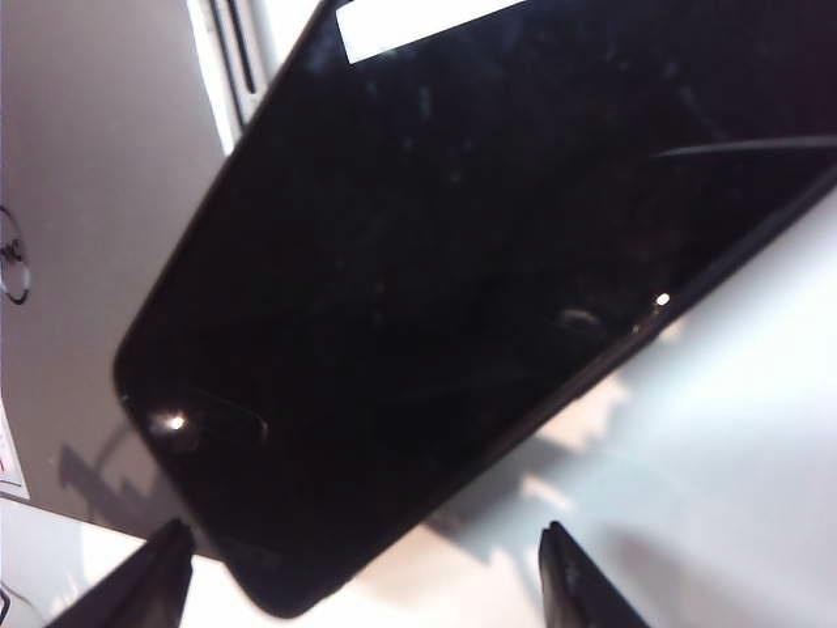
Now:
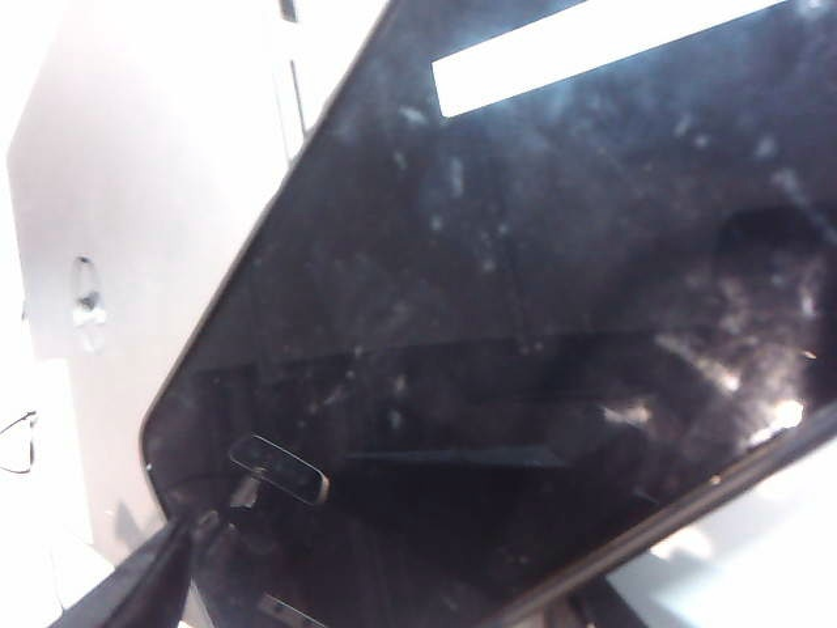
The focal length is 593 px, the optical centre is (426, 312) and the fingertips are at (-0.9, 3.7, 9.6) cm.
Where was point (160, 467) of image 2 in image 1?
[139, 396]
